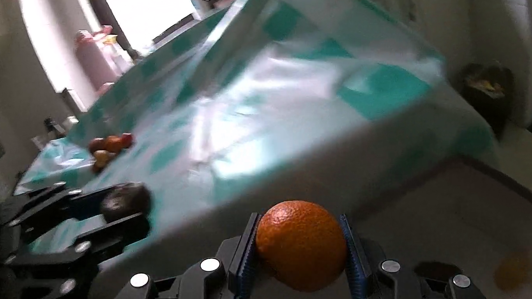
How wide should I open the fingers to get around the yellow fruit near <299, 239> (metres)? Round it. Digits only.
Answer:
0.03
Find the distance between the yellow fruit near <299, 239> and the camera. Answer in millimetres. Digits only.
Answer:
88
